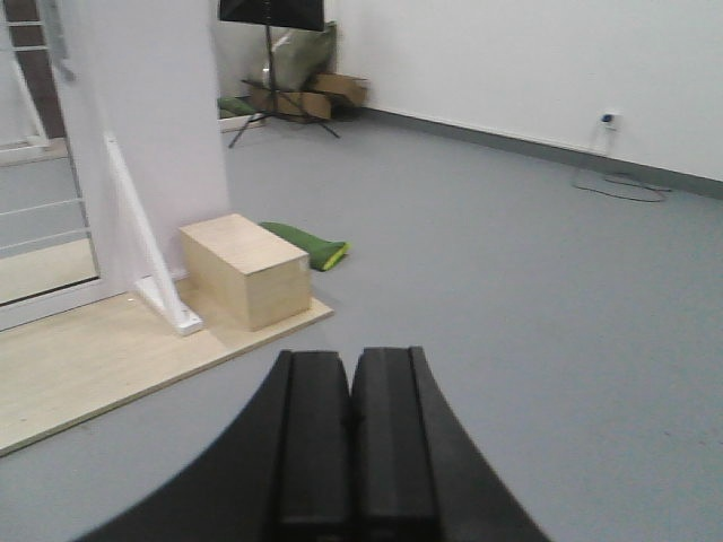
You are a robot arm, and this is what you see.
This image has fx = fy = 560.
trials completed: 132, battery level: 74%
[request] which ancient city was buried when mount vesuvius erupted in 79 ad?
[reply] pompeii
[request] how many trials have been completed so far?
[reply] 132 trials have been completed.
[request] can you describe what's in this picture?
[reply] two dark gripper fingers point into a room with a grey floor, a white upright panel on a plywood base, a wooden box, something green behind it, and a tripod stand with cardboard boxes at the back.
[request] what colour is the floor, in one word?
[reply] grey
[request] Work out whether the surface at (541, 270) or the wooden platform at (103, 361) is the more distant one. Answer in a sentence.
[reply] Depth comparison of the surface at (541, 270) and the wooden platform at (103, 361): the farther is the surface at (541, 270).
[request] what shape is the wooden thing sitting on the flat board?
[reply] a rectangular box
